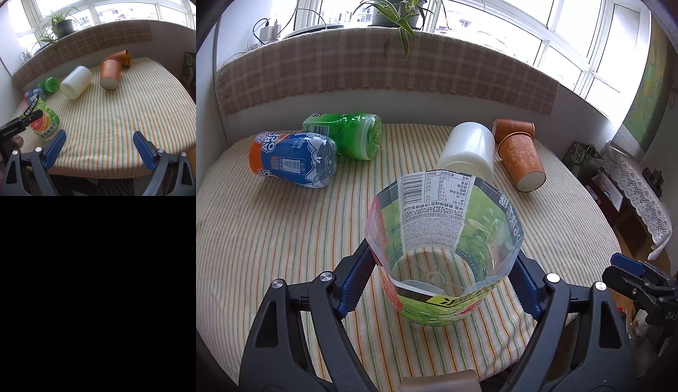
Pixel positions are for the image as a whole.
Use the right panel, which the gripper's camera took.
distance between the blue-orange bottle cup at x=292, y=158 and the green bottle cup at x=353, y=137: 83 mm.
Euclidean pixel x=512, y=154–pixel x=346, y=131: 251 mm.
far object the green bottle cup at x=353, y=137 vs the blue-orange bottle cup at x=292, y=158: The green bottle cup.
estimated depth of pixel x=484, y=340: 125 mm.
